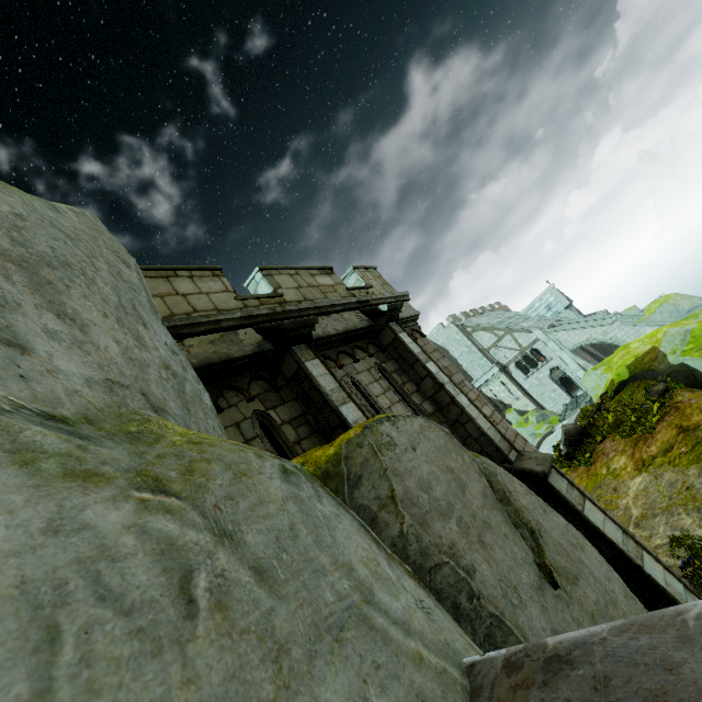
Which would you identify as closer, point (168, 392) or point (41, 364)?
point (41, 364)

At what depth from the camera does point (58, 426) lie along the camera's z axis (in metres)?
1.24

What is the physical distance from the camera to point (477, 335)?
37.2 m

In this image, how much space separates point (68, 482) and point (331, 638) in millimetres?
945

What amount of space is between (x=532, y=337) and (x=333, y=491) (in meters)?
35.6

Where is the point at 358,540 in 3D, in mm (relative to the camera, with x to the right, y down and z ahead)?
(36, 954, 1770)

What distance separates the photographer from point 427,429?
4.04 meters

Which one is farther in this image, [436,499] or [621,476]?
[621,476]

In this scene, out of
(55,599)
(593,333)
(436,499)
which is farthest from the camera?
(593,333)

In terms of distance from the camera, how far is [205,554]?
42.1 inches

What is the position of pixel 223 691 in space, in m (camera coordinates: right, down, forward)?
(-0.30, 0.81, 0.83)

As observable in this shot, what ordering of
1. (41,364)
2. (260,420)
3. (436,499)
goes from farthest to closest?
(260,420) → (436,499) → (41,364)

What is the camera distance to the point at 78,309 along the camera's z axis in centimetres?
206

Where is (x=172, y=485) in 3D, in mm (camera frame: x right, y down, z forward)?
(-631, 476, 1242)

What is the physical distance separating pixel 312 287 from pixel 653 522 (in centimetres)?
1159

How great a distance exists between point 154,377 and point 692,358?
1731 centimetres

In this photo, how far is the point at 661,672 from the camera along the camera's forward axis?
888 millimetres

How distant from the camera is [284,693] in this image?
0.92 m

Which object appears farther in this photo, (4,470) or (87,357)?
(87,357)

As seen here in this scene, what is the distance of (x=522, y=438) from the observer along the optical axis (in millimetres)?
8773

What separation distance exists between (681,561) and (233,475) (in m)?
11.7

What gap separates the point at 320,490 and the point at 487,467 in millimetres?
2963

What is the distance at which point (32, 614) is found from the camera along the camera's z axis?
744 mm
